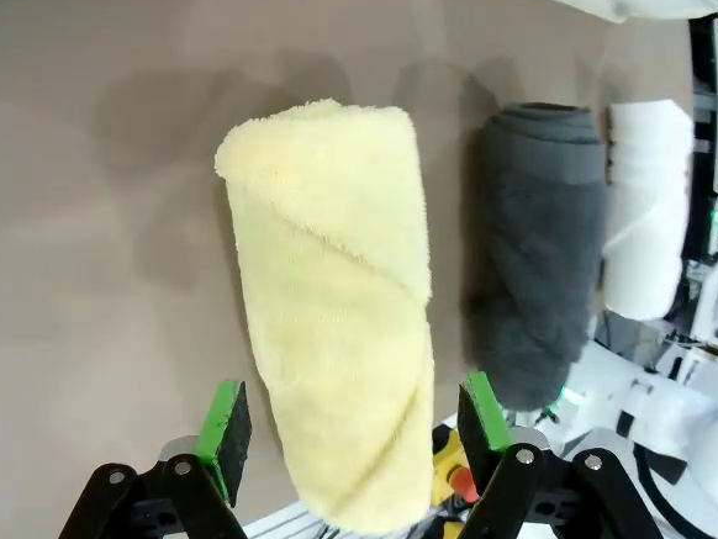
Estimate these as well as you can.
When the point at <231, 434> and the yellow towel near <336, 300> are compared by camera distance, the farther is the yellow towel near <336, 300>.
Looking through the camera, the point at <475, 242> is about 30 centimeters away.
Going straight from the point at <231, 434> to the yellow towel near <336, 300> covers 7 centimeters.
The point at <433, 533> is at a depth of 64 centimeters.
